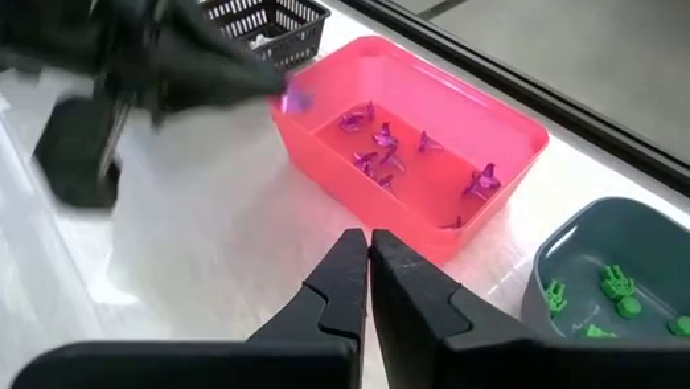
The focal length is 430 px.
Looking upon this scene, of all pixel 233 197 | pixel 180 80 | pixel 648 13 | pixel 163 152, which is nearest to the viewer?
pixel 180 80

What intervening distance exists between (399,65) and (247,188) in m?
0.168

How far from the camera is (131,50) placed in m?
0.206

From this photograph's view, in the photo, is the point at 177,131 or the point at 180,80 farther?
the point at 177,131

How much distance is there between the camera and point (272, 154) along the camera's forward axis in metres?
0.385

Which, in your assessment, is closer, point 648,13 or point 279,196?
point 279,196

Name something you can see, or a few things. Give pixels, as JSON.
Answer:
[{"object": "tiny purple trinket", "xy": [298, 99]}]

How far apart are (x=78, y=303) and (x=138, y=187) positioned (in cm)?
10.5

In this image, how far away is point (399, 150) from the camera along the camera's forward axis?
0.379 m

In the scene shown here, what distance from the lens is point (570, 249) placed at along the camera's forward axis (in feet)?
0.987

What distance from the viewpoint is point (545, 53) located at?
72.19 inches

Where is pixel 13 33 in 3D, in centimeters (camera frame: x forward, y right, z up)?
(19.8, -15.8, 7.7)

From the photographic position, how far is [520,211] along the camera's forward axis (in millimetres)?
344

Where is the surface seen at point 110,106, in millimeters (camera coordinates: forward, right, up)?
(191, -107, 40)

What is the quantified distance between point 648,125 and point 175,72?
180.5 cm

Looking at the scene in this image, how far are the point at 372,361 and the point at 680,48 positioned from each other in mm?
2235

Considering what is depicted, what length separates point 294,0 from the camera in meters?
0.457

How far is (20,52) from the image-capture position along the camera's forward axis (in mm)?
204
